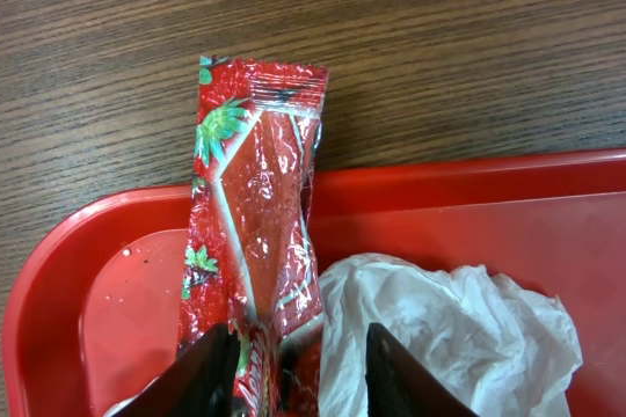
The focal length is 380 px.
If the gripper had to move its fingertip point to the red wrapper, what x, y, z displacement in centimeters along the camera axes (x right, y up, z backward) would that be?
(-1.0, 1.6, 1.1)
